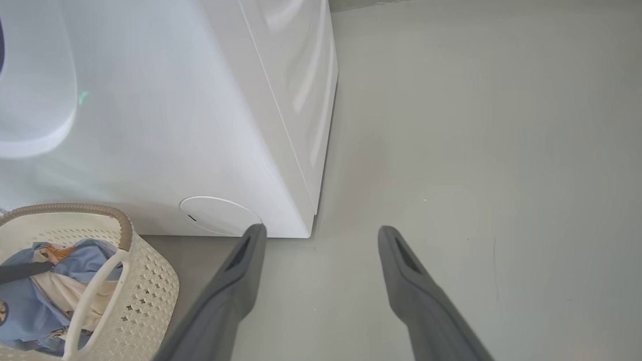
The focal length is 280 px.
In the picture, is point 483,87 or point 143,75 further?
point 483,87

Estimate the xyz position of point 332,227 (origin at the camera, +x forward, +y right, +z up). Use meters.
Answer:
(0.404, 0.017, -0.068)

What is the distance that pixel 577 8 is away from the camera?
0.600m

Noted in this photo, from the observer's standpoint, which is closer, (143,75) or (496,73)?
(143,75)

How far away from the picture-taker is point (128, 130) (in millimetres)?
236

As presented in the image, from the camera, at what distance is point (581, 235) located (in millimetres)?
330

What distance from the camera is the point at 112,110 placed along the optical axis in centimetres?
21.8

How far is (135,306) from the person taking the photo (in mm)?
302

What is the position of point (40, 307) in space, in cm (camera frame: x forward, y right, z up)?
(29.8, -32.4, -14.7)

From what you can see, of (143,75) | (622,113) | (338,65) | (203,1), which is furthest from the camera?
(338,65)

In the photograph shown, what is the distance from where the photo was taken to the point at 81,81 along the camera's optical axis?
197 millimetres

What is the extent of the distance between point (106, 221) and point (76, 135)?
5.44 inches

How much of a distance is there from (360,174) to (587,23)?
0.584m

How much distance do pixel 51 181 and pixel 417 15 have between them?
2.643ft

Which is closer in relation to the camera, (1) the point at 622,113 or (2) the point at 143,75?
(2) the point at 143,75

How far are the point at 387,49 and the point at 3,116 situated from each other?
2.151 ft

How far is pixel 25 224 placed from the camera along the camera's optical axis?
37.4 cm

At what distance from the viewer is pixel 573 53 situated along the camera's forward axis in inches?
20.48

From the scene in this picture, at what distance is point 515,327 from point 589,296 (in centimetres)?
8.8

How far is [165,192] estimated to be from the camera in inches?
12.39

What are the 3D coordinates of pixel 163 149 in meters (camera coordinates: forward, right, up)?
(0.252, -0.144, 0.028)

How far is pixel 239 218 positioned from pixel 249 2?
0.234 meters

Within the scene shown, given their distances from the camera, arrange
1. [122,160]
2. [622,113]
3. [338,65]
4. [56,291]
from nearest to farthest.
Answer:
1. [122,160]
2. [56,291]
3. [622,113]
4. [338,65]
